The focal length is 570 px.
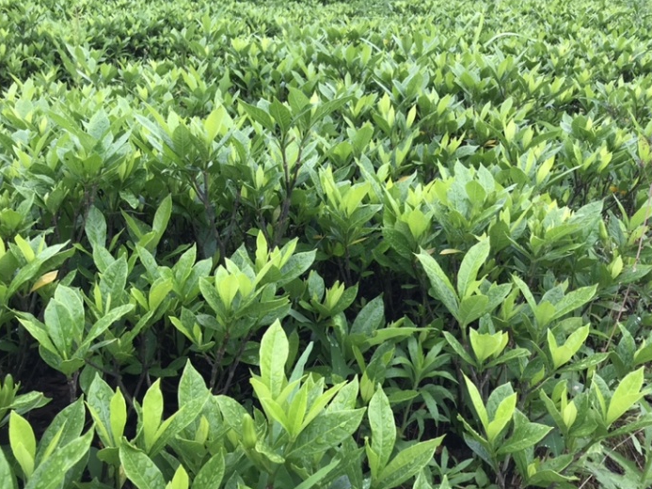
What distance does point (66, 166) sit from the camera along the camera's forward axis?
168cm

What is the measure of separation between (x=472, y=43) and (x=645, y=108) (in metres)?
1.62

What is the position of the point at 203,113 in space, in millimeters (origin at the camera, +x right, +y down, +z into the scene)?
(-580, -622, 2677)

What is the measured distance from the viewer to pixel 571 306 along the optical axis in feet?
4.78

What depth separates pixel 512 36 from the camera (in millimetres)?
4828

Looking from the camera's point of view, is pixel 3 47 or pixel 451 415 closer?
pixel 451 415

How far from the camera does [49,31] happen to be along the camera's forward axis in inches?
171

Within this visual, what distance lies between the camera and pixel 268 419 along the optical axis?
1055 mm

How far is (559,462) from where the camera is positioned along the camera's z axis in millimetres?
1277

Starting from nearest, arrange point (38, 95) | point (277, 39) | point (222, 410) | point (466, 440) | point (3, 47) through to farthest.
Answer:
point (222, 410), point (466, 440), point (38, 95), point (3, 47), point (277, 39)

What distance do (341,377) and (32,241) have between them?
2.84 feet

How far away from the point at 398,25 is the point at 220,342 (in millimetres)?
4802

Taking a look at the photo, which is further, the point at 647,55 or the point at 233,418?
the point at 647,55

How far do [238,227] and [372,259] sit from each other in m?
0.47

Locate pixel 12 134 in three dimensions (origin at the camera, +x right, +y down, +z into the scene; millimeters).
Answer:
(-1169, -413, 2109)

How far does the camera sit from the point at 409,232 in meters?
1.61

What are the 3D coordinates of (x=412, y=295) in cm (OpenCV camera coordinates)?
(30, 18, 195)

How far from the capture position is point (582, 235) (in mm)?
1744

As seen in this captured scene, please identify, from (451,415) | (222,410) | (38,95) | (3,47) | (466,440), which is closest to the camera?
(222,410)

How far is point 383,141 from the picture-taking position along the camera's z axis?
2362 millimetres

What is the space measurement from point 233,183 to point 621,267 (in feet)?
4.04

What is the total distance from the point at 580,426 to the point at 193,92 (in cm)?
218

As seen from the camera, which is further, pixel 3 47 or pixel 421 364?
pixel 3 47
